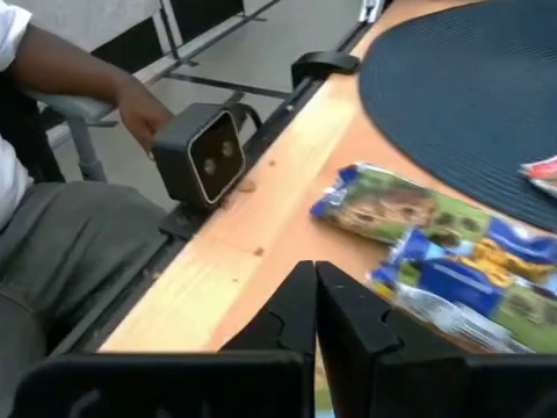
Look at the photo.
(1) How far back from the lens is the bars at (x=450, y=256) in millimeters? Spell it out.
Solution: one hundred fifty-five millimetres
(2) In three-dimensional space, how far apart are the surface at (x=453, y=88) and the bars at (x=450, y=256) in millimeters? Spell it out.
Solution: one hundred ninety-one millimetres
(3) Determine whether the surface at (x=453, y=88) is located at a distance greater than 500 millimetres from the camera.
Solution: no
